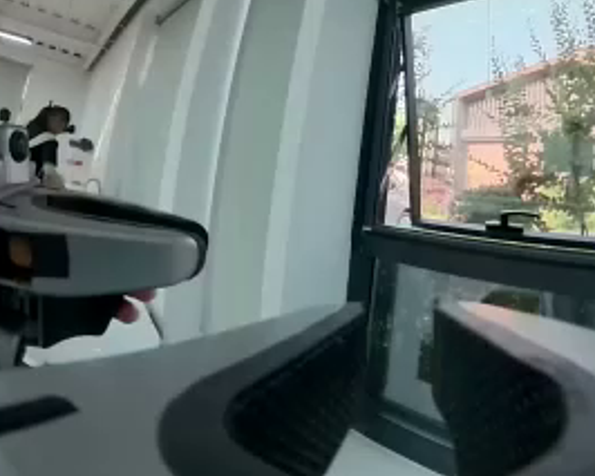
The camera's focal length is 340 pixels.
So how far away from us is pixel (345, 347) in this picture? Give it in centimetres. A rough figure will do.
11 cm

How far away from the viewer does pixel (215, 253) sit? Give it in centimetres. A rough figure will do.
161 cm

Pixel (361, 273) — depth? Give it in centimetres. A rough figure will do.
106 cm

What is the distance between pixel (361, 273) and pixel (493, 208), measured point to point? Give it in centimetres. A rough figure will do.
45 cm

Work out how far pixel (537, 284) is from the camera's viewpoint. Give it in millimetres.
647 mm

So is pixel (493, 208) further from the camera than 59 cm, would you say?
Yes

